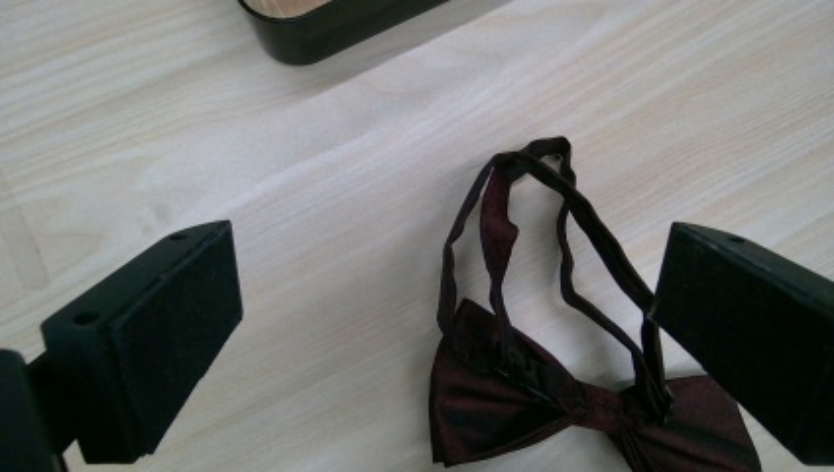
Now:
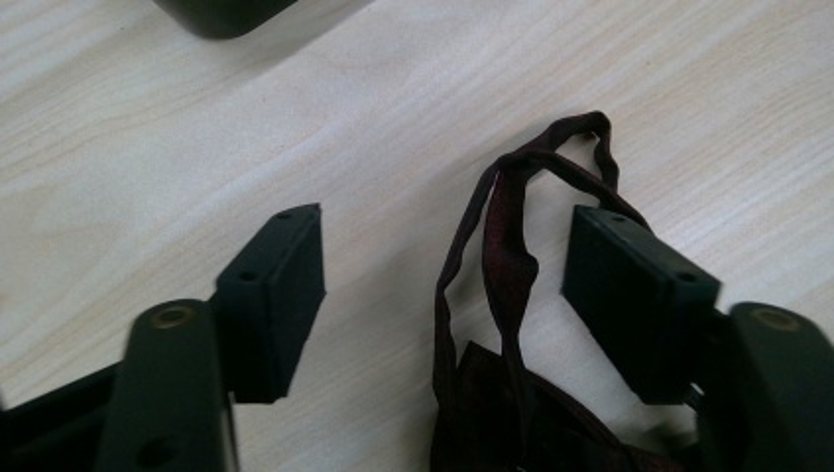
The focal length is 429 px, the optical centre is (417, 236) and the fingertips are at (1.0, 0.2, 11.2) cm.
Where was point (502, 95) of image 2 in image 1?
[496, 123]
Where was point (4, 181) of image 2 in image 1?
[116, 150]
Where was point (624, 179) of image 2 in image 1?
[581, 189]
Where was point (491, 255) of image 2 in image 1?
[487, 219]
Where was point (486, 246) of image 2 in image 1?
[484, 214]
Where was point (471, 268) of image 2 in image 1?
[468, 243]
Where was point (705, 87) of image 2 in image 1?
[638, 131]
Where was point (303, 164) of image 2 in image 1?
[348, 157]
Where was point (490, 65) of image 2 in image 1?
[489, 102]
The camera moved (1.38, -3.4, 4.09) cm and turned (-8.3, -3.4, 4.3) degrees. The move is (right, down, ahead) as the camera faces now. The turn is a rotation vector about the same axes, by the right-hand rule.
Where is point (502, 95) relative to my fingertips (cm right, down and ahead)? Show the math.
In image 1: (496, 123)
Lens distortion: small
With the camera's turn undone = (496, 123) rotated by (8.3, 3.4, -4.3) degrees = (516, 44)
Parallax in y = 44 − 95 = -51 px
Pixels from centre = 44 − 236 = -192 px
Depth = (focal length × move down − pixels from centre × move ahead) / parallax = (429 × (-3.4) − (-192) × 4.09) / (-51) = (-1458.6 − (-785.28)) / (-51) = -673.32 / (-51) = 13.2 cm
Right of the camera = (x − centre x) × depth / focal length = (502 − 417) × 13.2 / 429 = 2.6 cm
Down from the camera = (y − centre y) × depth / focal length = (95 − 236) × 13.2 / 429 = -4.3 cm
Offset = (right, down, depth) − fingertips = (2.6, -4.3, 13.2) − (1.0, 0.2, 11.2) = (1.6, -4.5, 2.0) cm
If I closed now, would that point be between the fingertips? no
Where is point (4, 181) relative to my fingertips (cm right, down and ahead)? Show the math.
In image 1: (116, 150)
Lens distortion: small
With the camera's turn undone = (116, 150) rotated by (8.3, 3.4, -4.3) degrees = (135, 110)
Parallax in x = 135 − 4 = 131 px
Pixels from centre = 135 − 417 = -282 px
Depth = (focal length × move right − pixels from centre × move ahead) / parallax = (429 × 1.38 − (-282) × 4.09) / 131 = (592.02 − (-1153.38)) / 131 = 1745.4 / 131 = 13.3 cm
Right of the camera = (x − centre x) × depth / focal length = (4 − 417) × 13.3 / 429 = -12.8 cm
Down from the camera = (y − centre y) × depth / focal length = (181 − 236) × 13.3 / 429 = -1.7 cm
Offset = (right, down, depth) − fingertips = (-12.8, -1.7, 13.3) − (1.0, 0.2, 11.2) = (-13.8, -1.9, 2.1) cm
If I closed now, would that point be between the fingertips? no
